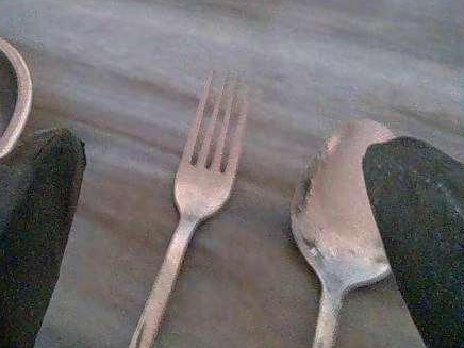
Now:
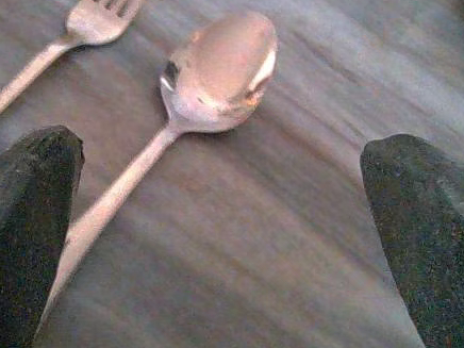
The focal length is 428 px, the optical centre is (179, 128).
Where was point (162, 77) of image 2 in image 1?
[292, 228]
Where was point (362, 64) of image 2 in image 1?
out of view
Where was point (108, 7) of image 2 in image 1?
[209, 167]
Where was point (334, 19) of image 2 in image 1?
[430, 74]
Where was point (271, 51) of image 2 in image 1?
hidden
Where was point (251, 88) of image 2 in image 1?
hidden
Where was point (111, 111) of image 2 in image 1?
[257, 291]
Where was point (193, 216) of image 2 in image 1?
out of view
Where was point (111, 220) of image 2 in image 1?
out of view
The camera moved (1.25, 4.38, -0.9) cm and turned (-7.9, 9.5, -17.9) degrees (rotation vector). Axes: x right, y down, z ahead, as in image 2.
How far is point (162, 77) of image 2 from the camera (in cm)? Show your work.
In image 1: (292, 228)
Lens distortion: small
With the camera's turn undone = (292, 228) rotated by (7.9, -9.5, 17.9) degrees = (193, 184)
Disparity in y = 184 - 77 = 107 px
Pixels from centre = 184 - 128 = 56 px
Depth = (focal length · move down - pixels from centre · move ahead) / disparity = (428 · 4.38 - 56 · (-0.9)) / 107 = (1874.64 - (-50.4)) / 107 = 1925.04 / 107 = 18.0 cm
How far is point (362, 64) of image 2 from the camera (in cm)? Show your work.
In image 1: out of view, so can't triangulate
Estimated depth ≈ 25.3 cm
